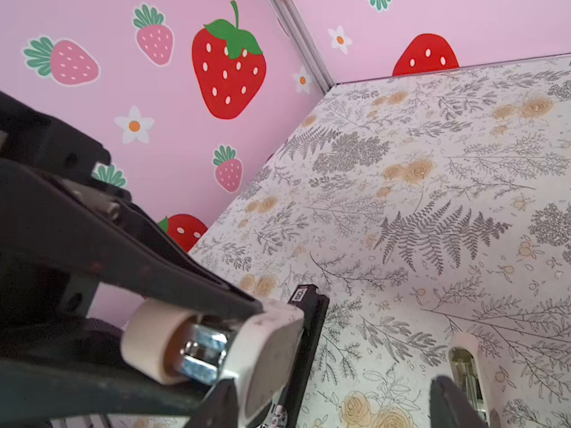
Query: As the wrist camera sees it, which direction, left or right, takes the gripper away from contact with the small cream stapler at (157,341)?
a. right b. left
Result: a
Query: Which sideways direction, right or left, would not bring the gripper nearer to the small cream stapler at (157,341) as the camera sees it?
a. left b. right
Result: b
